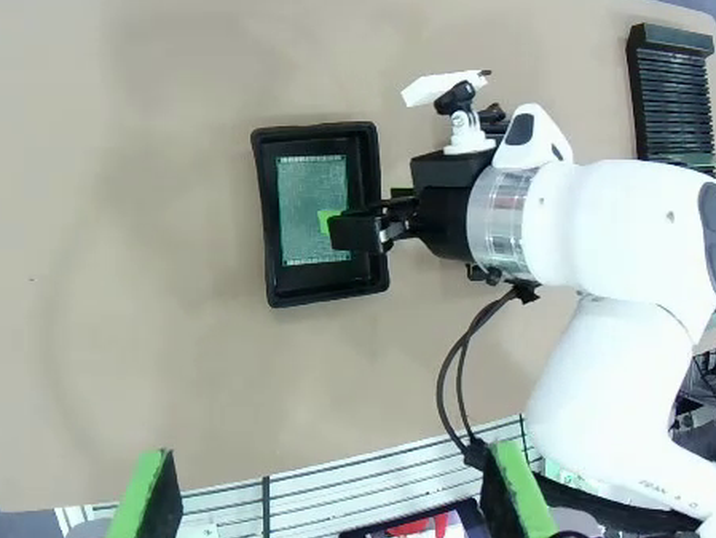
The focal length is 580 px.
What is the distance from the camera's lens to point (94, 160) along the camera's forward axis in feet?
1.813

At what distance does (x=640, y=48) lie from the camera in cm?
73.3

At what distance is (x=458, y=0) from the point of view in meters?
0.660

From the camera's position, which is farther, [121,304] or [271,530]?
[271,530]

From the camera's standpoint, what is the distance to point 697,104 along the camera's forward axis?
2.600 ft

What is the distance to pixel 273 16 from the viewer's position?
0.592 meters

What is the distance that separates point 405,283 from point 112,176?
0.357m

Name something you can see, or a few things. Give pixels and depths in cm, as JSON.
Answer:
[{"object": "tray", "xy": [271, 233], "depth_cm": 60.3}]

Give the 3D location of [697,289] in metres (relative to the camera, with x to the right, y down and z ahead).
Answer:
(0.199, 0.011, 0.296)

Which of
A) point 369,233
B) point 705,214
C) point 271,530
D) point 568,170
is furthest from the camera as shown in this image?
point 271,530

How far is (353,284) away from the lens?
64.6 cm

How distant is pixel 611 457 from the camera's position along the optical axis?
331mm

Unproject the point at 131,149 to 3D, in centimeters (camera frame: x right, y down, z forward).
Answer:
(-23.7, -12.7, 56.4)

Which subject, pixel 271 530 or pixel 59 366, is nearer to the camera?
pixel 59 366

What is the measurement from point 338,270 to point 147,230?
0.218 metres

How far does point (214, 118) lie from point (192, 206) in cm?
9.7

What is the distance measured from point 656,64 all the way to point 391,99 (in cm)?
43.9

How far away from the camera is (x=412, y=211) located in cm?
46.0
